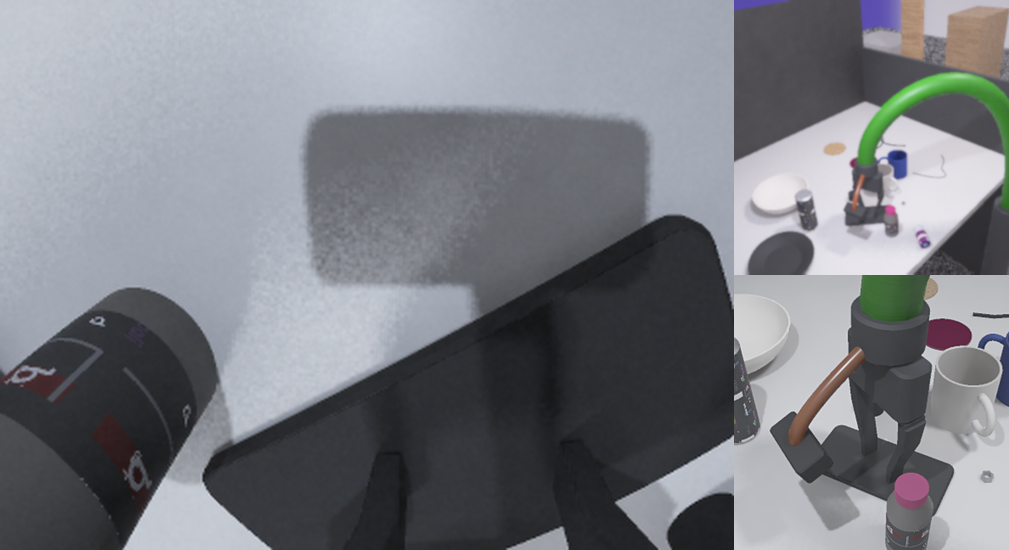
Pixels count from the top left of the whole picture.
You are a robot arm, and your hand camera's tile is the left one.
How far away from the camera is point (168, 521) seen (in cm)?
15.4

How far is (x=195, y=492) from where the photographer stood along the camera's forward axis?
0.475ft

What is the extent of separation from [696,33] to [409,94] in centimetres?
6.9

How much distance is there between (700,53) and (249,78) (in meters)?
0.103

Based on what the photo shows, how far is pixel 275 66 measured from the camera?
96mm

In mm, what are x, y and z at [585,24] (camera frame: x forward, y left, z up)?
(84, -45, 55)

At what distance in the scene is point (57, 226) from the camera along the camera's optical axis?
0.378ft

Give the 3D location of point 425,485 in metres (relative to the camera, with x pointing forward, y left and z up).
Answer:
(0.121, -0.015, -0.058)

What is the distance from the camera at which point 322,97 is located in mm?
97

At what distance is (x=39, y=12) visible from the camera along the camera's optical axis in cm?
9.5

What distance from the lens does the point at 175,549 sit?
0.160 meters

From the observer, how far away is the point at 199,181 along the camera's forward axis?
0.107 metres

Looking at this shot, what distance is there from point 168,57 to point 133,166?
28 millimetres

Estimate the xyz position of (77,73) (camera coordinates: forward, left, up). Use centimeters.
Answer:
(10.0, 7.6, 5.2)

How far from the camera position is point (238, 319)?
0.118m
